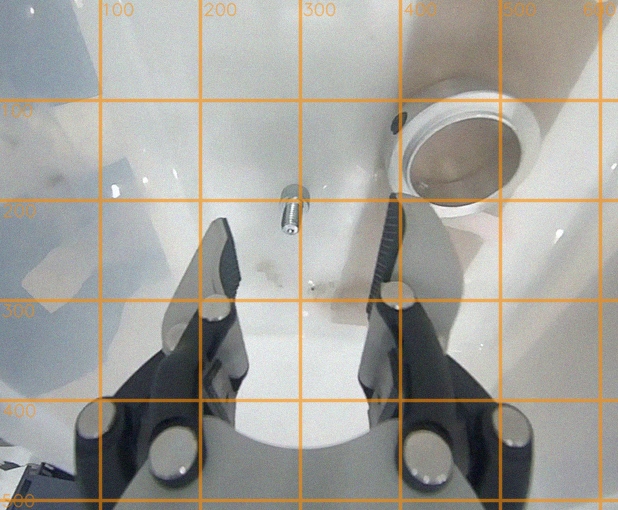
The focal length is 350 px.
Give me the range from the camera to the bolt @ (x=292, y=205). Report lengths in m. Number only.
0.138
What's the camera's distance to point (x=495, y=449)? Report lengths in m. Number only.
0.068
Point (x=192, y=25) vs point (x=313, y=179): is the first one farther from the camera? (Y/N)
N
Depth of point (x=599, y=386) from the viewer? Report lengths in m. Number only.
0.175
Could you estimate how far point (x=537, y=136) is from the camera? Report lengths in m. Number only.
0.109
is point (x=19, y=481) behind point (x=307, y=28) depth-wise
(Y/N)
Y
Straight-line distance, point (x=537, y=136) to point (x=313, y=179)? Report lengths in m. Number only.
0.077
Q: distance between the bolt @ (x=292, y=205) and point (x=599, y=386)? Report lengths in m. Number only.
0.176
